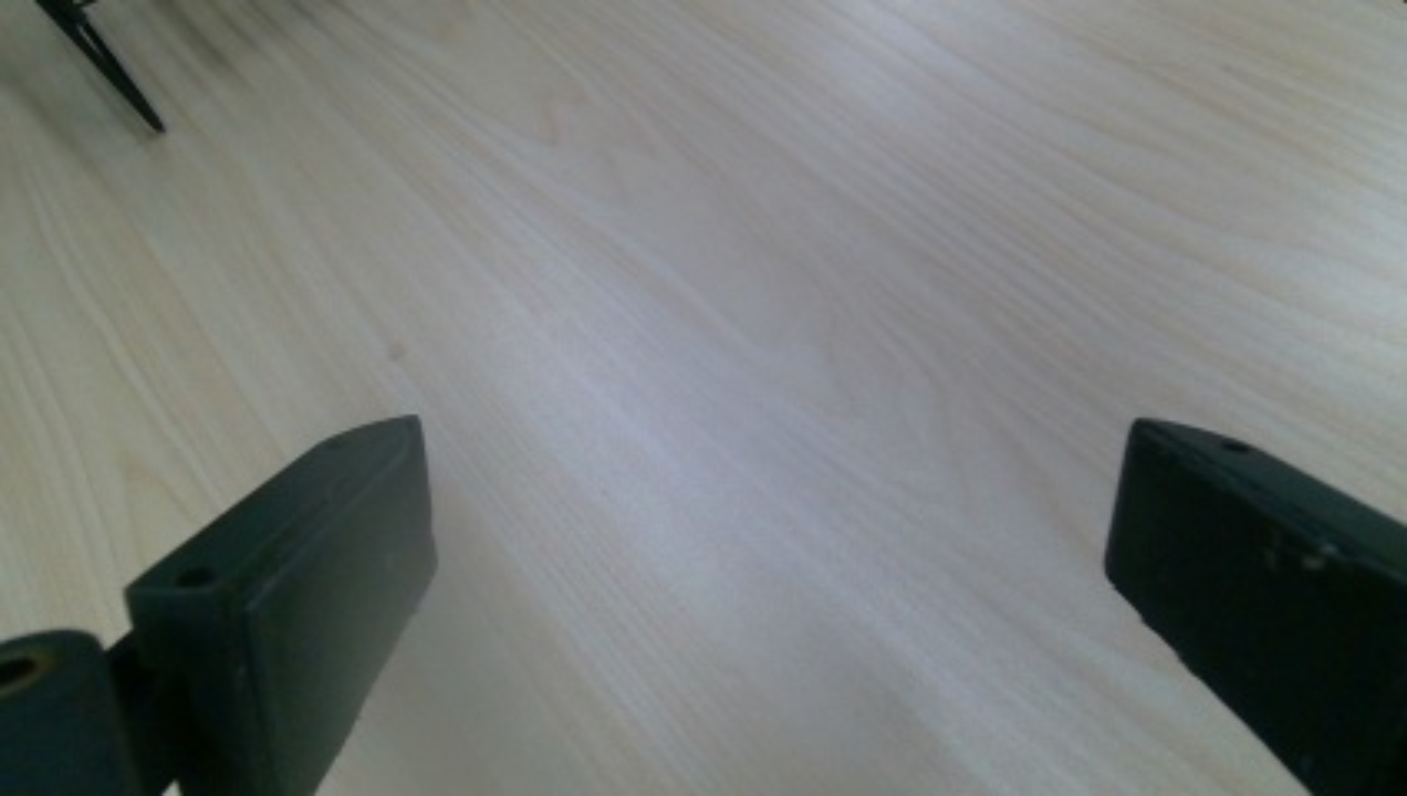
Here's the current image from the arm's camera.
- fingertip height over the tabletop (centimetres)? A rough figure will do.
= 8
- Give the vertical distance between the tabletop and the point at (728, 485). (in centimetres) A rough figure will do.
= 0
